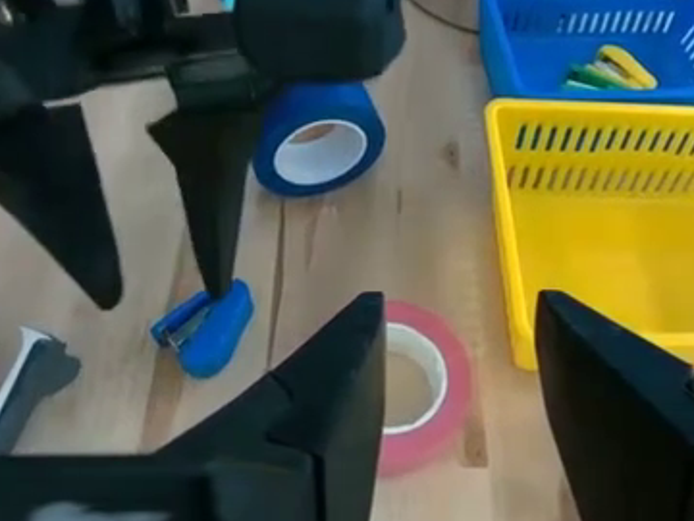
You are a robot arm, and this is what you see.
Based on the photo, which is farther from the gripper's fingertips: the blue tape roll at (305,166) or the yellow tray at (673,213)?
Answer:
the yellow tray
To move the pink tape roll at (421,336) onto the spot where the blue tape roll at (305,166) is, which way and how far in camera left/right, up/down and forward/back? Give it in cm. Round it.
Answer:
5cm to the left, 7cm up and 5cm forward
